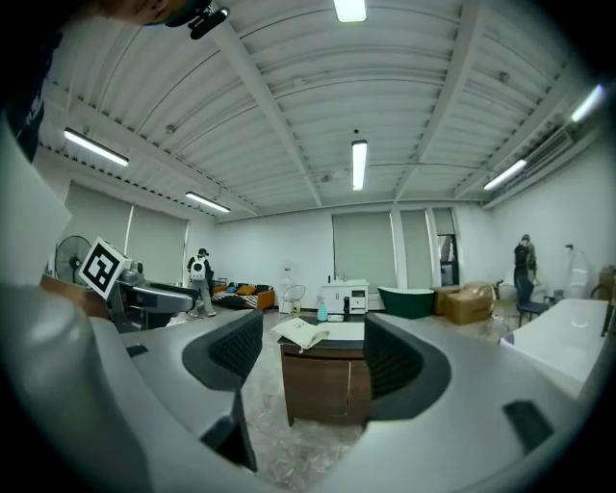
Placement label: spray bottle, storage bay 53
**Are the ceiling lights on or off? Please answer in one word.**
On

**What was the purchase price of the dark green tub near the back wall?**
The price of the tub cannot be determined from the photo.

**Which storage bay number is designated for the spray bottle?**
Storage bay 53

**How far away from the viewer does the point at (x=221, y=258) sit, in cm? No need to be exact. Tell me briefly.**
Approximately 443 centimeters.

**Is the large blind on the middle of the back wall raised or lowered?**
The large blind on the back wall is lowered.

